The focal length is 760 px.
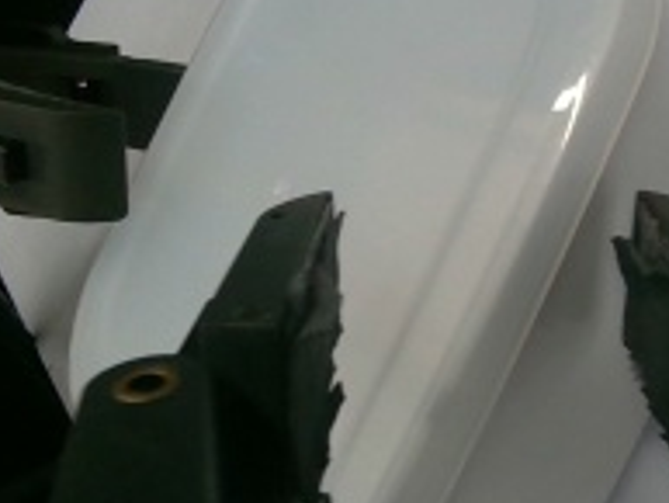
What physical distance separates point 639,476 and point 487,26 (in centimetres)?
8.8

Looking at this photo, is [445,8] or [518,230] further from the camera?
[445,8]

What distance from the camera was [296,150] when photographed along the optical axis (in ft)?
0.45

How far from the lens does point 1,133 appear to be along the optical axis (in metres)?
0.16

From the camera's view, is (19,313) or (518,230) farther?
(19,313)

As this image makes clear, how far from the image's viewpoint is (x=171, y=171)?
0.17 meters

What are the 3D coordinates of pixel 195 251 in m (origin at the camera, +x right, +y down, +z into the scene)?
(-0.027, 0.000, 0.152)

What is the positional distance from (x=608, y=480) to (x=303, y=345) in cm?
8.9

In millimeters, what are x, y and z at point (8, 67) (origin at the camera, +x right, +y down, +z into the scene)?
(-89, -51, 216)

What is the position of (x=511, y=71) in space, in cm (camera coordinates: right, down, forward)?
(2.5, -2.5, 10.3)

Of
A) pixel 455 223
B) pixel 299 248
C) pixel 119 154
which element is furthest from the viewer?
pixel 119 154

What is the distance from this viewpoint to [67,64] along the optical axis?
21.2 cm

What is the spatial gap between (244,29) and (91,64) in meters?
0.06

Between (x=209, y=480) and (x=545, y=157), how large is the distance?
60mm

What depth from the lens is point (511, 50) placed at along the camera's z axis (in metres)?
0.10

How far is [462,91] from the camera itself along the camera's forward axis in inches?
4.30

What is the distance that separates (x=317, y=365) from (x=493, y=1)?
0.205 feet

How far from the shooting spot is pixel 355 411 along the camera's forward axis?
0.352ft

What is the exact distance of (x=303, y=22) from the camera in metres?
0.15

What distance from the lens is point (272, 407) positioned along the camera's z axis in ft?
0.23

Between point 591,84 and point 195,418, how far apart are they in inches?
2.52

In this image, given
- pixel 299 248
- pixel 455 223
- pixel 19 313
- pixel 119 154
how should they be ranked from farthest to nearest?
pixel 19 313 > pixel 119 154 > pixel 455 223 > pixel 299 248
